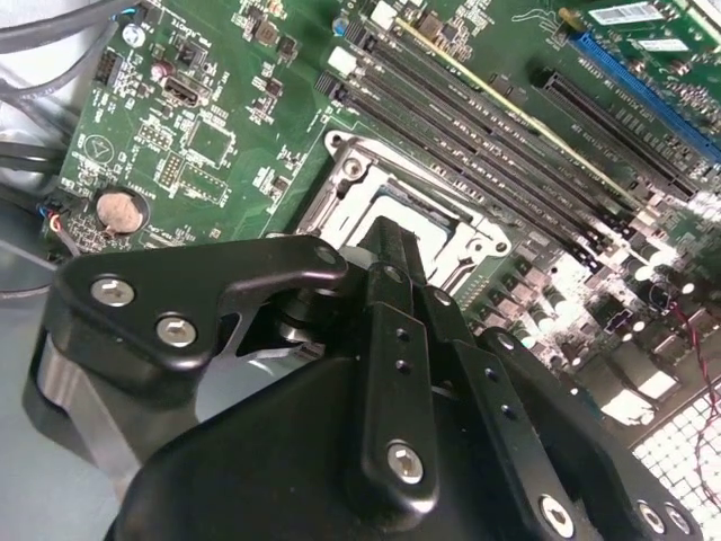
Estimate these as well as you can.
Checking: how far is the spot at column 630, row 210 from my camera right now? The camera is separated from the spot at column 630, row 210 by 8.0in.
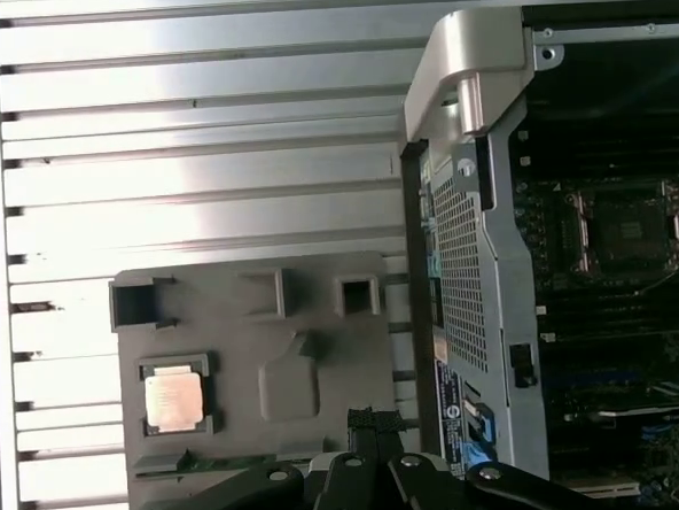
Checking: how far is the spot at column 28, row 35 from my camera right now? The camera is separated from the spot at column 28, row 35 by 15.0in.
